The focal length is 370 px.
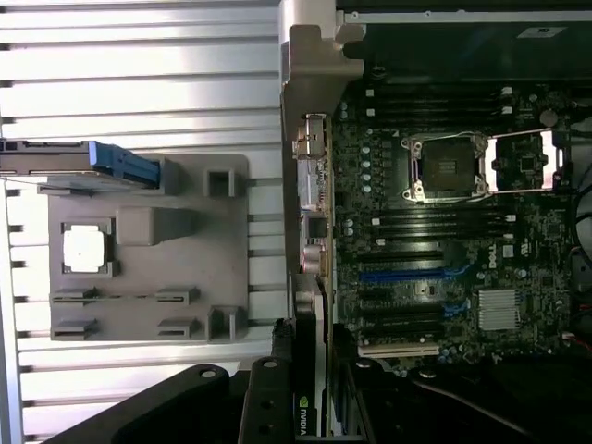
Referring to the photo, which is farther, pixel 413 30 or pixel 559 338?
pixel 559 338

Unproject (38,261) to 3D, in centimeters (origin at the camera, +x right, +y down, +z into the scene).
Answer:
(-29.0, 4.0, 40.6)

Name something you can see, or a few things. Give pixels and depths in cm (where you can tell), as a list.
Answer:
- gpu [310, 232]: 14.8 cm
- bracket [310, 64]
- motherboard [463, 277]: 40.4 cm

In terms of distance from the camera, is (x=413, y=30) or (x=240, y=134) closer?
(x=413, y=30)

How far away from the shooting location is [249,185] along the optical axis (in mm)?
412

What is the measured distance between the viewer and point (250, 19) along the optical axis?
15.88 inches

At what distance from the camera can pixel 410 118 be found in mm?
394

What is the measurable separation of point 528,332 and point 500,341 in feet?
0.111

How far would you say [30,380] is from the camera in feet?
1.350

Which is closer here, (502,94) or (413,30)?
(413,30)

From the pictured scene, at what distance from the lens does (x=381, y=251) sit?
1.308ft

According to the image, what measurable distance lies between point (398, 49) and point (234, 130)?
19.3 cm

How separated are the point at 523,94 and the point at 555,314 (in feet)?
0.824

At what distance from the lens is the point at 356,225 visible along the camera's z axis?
0.397 m

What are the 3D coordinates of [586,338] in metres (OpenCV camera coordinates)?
(0.330, 0.127, 0.407)

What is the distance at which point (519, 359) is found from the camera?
40.2 cm

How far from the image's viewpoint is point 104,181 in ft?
1.012

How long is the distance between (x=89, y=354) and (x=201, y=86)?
1.083ft
